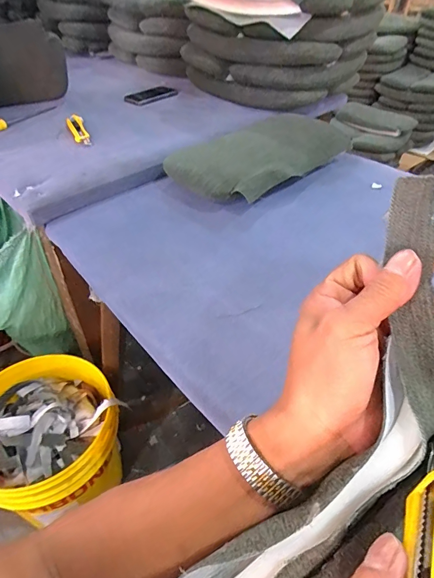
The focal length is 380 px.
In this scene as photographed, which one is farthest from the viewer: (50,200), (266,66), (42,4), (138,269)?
(42,4)

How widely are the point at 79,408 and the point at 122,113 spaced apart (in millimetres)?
785

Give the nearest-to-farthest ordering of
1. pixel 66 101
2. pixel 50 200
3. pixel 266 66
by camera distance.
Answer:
pixel 50 200, pixel 266 66, pixel 66 101

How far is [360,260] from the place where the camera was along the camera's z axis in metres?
0.24

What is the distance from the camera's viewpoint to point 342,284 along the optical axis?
0.24 meters

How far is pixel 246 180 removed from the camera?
72.5 cm

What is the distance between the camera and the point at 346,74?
1.08 meters

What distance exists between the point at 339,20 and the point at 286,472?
1.07 metres

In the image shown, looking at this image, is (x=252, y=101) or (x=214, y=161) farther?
(x=252, y=101)

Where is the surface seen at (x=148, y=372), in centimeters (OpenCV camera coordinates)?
(-24.6, 29.8, 136.0)

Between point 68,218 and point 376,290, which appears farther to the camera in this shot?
point 68,218

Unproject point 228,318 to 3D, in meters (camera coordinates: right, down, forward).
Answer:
(0.017, 0.043, 0.551)

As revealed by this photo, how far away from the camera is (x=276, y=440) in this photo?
213 mm

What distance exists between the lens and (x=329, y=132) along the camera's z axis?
34.71 inches

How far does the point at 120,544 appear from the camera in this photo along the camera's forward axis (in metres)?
0.24

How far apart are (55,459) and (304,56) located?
1.10 meters

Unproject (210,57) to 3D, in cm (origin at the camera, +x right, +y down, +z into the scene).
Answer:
(-1.8, -64.4, 105.7)

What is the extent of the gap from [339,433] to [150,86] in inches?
48.53

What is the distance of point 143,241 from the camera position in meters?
0.68

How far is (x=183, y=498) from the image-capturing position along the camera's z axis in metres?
0.23

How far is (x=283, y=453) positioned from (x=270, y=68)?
1001 mm

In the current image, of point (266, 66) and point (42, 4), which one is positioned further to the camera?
point (42, 4)

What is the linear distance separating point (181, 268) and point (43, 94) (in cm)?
84.2
